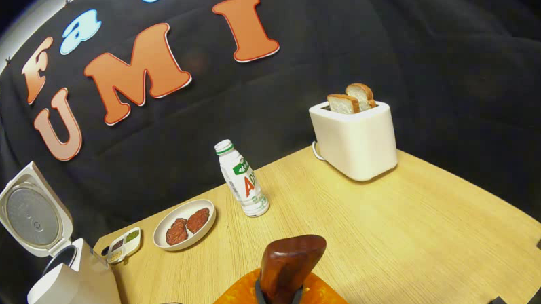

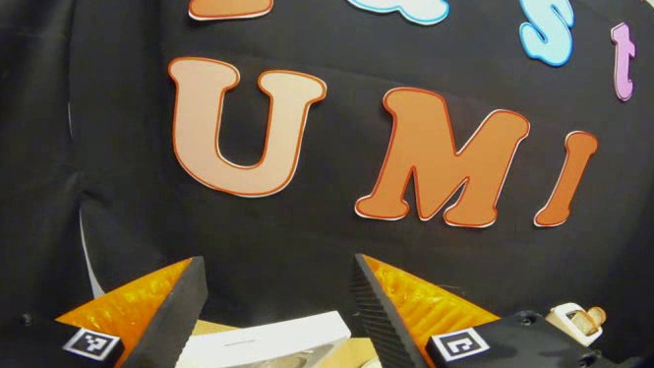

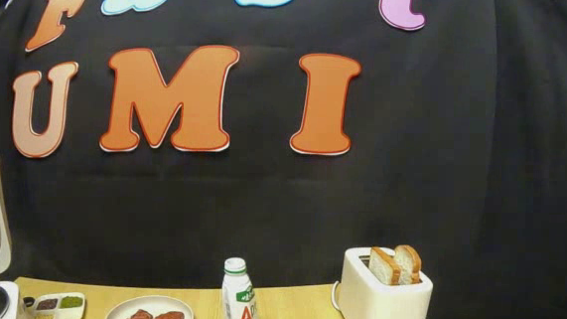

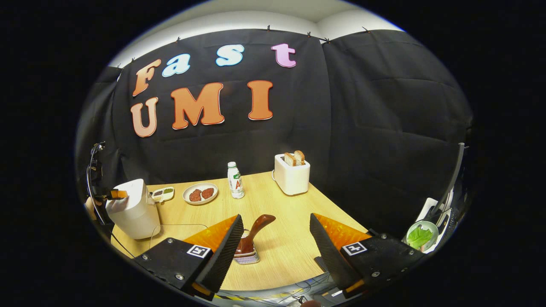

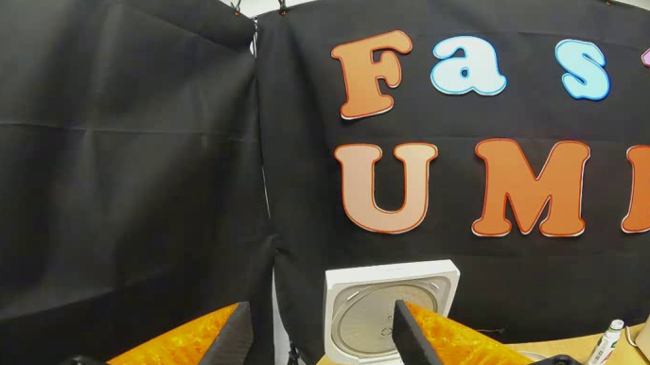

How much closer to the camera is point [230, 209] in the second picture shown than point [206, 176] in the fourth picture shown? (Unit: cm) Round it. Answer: 27 centimeters.
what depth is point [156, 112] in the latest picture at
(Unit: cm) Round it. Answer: Around 65 centimeters.
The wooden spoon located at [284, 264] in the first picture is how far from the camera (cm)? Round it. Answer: Around 9 centimeters.
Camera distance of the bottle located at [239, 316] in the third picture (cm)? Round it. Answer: Around 50 centimeters.
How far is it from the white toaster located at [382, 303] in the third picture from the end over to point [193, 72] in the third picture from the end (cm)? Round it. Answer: Around 72 centimeters.
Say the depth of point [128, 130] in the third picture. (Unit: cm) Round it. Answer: Around 77 centimeters.
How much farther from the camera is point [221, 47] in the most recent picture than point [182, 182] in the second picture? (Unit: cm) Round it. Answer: 31 centimeters.
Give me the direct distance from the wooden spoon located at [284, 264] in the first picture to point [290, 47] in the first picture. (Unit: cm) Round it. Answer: Around 74 centimeters.
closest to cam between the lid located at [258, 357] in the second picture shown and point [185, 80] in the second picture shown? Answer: The lid located at [258, 357] in the second picture shown.
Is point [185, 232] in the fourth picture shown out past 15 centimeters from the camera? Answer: Yes.
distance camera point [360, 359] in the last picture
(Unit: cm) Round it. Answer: Around 45 centimeters.
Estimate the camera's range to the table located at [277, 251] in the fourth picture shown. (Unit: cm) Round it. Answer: Around 32 centimeters.
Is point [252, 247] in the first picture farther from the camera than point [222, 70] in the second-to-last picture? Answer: No.
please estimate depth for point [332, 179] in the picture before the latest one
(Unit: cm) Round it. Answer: Around 100 centimeters.
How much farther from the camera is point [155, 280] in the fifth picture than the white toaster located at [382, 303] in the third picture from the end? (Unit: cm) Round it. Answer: 13 centimeters.
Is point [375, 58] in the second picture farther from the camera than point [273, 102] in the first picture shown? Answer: No.
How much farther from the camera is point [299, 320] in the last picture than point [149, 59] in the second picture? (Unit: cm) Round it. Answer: 55 centimeters.
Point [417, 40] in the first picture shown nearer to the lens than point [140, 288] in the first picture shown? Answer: No.
